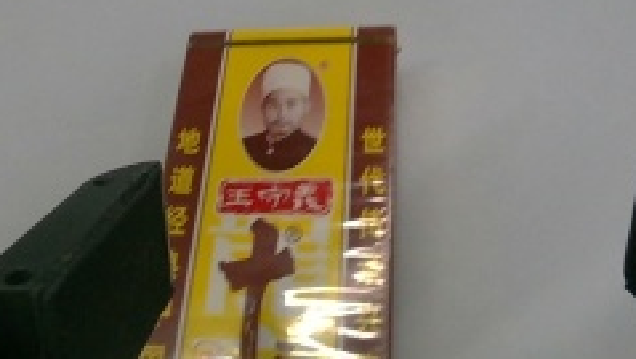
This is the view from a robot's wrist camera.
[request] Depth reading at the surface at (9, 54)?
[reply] 20.4 cm
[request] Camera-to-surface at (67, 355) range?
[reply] 6.8 cm
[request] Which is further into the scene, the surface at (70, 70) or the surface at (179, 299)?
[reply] the surface at (70, 70)
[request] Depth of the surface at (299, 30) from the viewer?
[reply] 16.0 cm
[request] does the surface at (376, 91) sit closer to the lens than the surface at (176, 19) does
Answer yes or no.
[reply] yes
